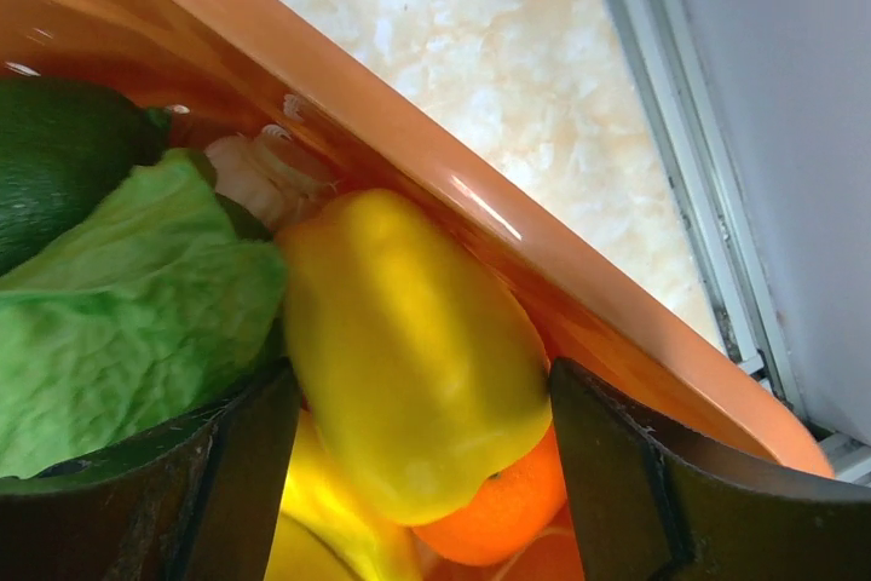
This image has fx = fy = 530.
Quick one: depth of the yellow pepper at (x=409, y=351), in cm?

12.9

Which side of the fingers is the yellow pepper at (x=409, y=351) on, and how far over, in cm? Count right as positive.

-0.3

